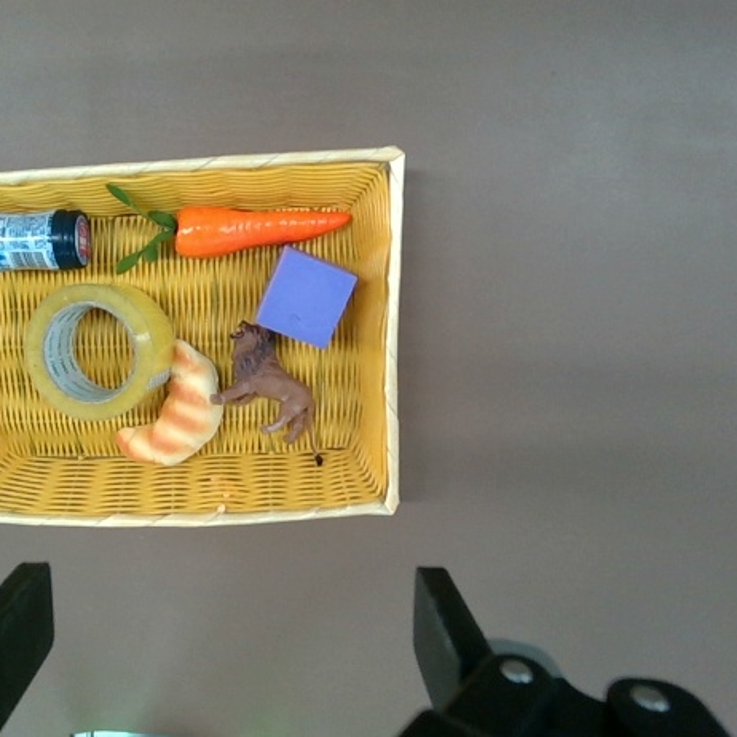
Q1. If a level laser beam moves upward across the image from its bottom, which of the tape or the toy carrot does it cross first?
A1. the tape

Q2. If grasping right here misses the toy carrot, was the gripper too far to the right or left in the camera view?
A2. right

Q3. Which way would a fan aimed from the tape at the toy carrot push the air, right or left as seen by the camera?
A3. right

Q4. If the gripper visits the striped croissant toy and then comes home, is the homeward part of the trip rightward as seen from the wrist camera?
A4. yes

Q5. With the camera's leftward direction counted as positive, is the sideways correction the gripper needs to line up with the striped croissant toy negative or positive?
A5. positive

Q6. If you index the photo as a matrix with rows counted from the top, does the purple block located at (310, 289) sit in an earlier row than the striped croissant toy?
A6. yes

